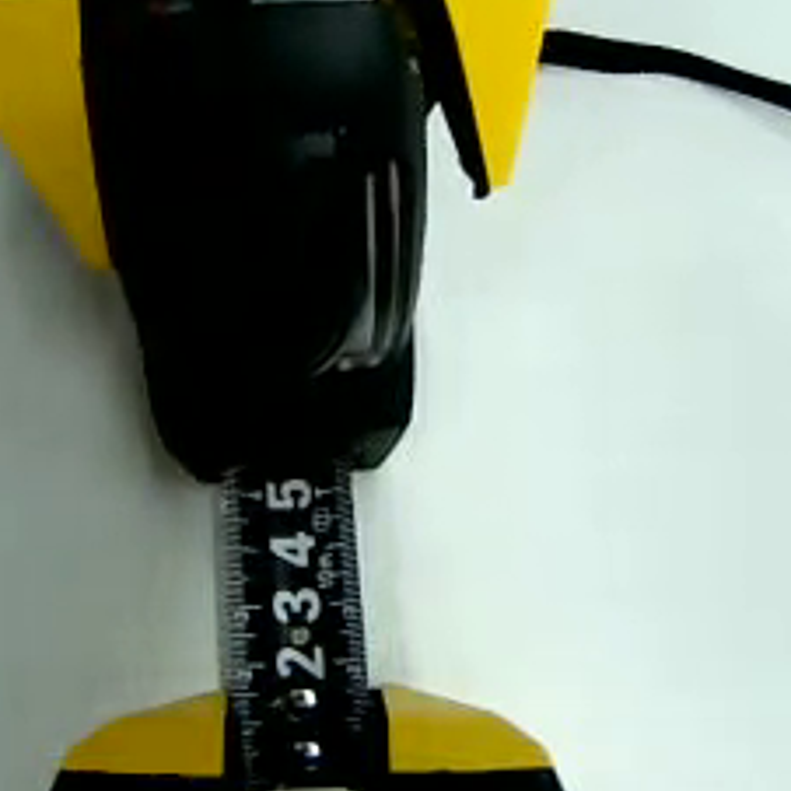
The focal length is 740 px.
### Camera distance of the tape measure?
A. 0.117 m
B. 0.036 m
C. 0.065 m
A

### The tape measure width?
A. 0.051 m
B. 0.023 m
B

